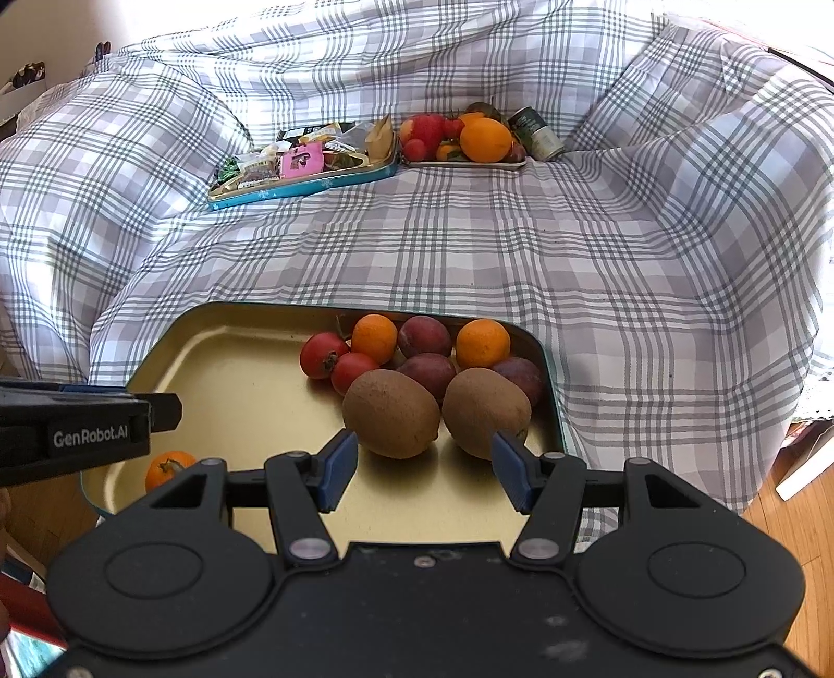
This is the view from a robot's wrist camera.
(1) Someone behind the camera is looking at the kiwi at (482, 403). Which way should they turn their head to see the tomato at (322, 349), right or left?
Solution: left
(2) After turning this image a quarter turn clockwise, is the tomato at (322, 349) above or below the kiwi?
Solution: above
